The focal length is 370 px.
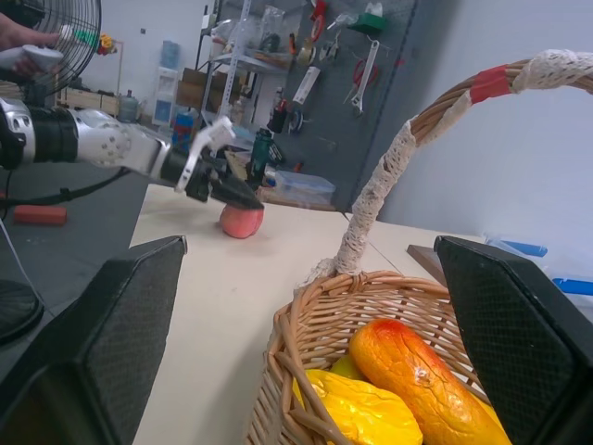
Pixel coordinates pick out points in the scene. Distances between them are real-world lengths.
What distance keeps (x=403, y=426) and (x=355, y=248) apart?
0.106 m

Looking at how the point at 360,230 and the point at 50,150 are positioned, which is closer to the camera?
the point at 360,230

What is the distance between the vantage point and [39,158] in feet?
1.265

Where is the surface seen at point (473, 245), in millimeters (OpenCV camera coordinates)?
(45, 6, 89)

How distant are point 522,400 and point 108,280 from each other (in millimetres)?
79

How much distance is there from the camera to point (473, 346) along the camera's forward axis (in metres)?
0.082

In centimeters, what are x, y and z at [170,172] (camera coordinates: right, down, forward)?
(-15.1, -6.1, 45.5)

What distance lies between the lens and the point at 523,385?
0.065m

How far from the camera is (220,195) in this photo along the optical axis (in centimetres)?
47.0

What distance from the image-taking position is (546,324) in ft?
0.200

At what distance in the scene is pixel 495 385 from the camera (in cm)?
7.3

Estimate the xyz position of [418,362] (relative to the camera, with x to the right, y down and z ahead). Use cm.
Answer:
(8.3, 9.2, 23.9)

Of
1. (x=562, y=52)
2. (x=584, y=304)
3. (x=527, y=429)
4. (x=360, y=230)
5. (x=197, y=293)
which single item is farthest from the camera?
(x=584, y=304)

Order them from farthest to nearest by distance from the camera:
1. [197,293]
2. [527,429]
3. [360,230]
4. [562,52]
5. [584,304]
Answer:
[584,304], [197,293], [360,230], [562,52], [527,429]

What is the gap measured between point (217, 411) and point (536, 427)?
0.755 feet

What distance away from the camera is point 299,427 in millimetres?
142

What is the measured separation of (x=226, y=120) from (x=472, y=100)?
14.03 inches

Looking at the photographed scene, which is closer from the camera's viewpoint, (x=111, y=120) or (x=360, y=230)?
(x=360, y=230)

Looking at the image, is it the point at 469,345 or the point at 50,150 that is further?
the point at 50,150

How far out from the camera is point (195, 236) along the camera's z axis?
52.4cm

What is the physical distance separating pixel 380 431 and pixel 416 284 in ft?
0.356

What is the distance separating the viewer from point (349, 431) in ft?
0.622

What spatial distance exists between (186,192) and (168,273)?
398 millimetres
